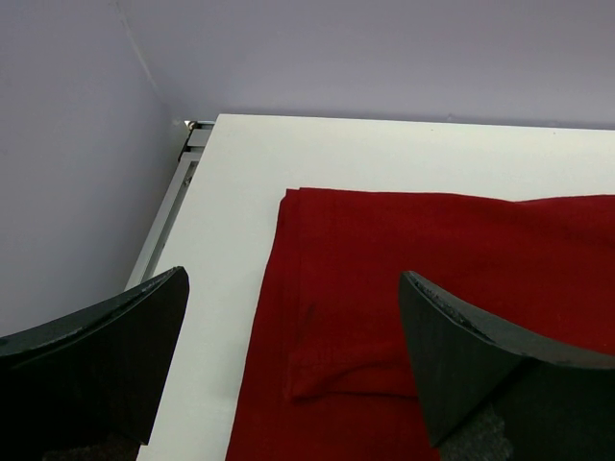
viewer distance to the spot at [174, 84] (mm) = 331
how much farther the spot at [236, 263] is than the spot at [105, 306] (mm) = 164
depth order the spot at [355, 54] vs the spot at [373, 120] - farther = spot at [373, 120]
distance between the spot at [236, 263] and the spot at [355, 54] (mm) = 177
